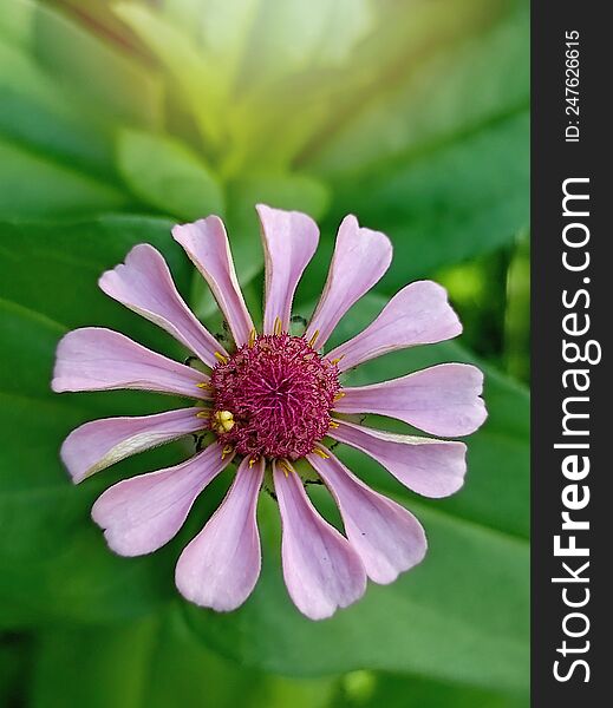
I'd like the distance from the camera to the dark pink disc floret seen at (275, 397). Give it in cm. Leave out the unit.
18.3
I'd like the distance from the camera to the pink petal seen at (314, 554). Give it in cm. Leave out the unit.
17.8
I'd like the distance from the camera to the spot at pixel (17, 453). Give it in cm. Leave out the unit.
18.0
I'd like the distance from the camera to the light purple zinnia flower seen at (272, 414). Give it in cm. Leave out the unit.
18.2
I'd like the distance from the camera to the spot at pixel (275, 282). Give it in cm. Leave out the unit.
18.7
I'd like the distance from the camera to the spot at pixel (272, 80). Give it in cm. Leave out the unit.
20.2
